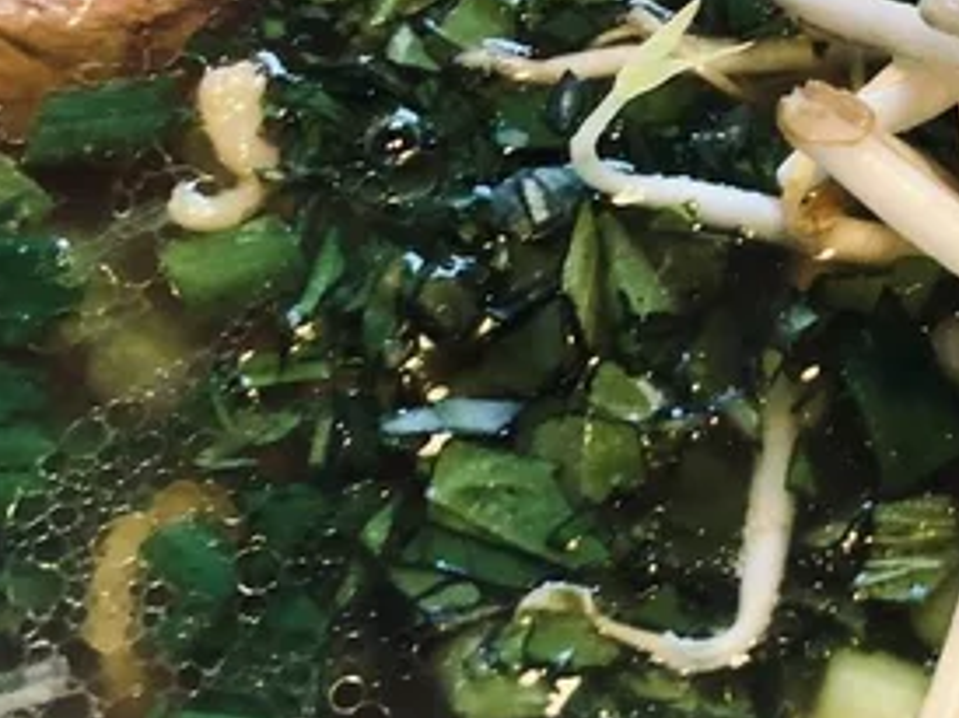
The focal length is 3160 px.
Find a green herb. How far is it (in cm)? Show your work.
Pixel: (103, 120)
Endpoints: (26, 145), (183, 99)
Size in the image = √((183 − 26)² + (145 − 99)²) = 164 px
Real size ≈ 1.7 cm
Depth = focal length × real size ÷ size in the image = 3160 × 1.7 ÷ 164 = 32.8 cm
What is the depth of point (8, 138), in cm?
33.8
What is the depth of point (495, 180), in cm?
31.8
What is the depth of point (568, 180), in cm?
31.5
